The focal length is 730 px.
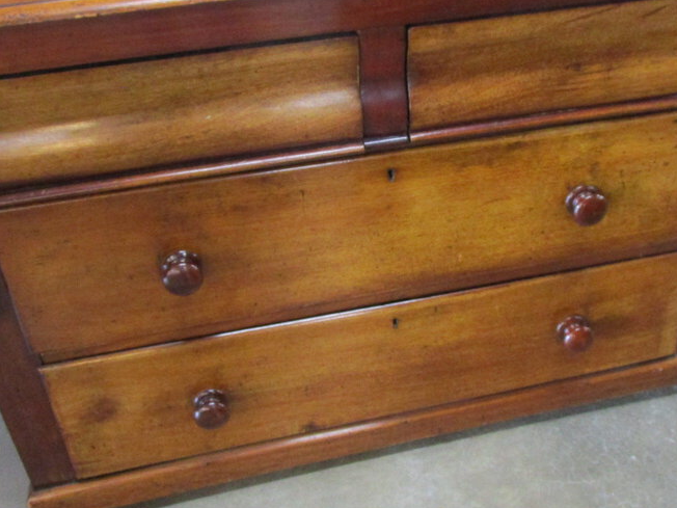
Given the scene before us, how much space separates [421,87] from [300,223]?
235 mm

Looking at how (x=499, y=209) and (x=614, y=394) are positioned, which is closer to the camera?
(x=499, y=209)

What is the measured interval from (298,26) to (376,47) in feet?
0.31

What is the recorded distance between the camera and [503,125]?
0.93m

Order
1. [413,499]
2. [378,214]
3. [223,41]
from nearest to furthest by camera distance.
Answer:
[223,41]
[378,214]
[413,499]

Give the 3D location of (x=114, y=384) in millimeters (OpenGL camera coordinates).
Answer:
(-312, -182, -1040)

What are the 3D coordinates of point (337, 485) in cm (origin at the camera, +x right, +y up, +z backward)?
(0, -37, -119)

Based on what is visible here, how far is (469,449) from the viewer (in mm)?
1230

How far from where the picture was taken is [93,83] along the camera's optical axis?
0.81 meters

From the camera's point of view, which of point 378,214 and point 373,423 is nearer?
point 378,214

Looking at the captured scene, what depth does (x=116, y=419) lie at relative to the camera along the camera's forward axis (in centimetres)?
107

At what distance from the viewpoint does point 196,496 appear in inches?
47.2

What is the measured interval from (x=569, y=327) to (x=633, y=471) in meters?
0.26

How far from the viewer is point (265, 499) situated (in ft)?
3.88

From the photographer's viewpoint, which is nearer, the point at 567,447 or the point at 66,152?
the point at 66,152

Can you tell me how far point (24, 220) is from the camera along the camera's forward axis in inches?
34.8

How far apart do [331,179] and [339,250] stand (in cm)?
11

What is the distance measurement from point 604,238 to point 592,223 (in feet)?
0.25

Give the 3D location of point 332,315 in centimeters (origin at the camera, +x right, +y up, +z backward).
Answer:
(-1, -9, -105)

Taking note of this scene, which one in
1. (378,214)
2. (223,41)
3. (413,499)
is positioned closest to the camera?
(223,41)

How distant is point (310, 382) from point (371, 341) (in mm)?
112

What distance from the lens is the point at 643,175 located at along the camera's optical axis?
102cm

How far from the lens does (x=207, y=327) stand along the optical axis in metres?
1.02
